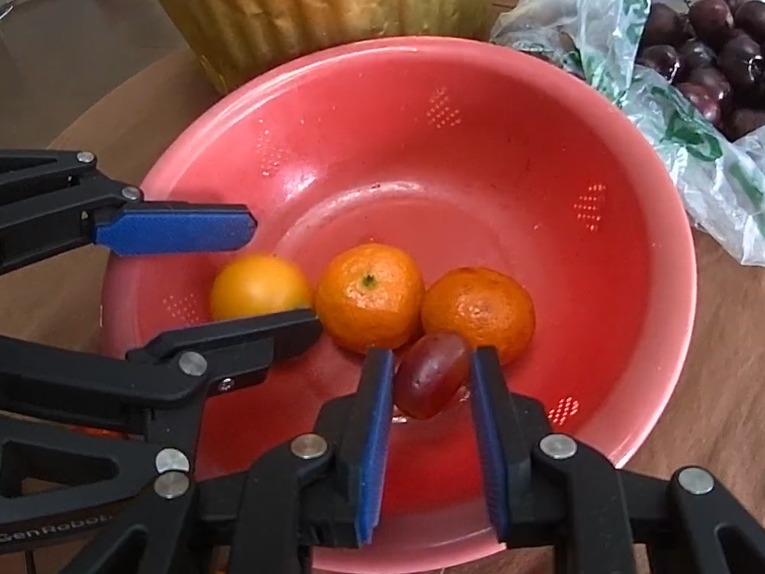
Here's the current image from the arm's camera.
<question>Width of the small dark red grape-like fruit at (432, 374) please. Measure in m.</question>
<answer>0.018 metres</answer>
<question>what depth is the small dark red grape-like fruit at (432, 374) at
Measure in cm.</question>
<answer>12.2 centimetres</answer>
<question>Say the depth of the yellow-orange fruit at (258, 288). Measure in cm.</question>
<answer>14.9 centimetres</answer>
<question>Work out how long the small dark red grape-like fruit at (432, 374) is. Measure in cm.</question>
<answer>2.7 centimetres</answer>
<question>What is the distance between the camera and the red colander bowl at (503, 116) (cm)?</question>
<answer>18.5 centimetres</answer>
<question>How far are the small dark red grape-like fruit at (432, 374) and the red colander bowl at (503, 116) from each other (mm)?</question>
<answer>113 millimetres</answer>
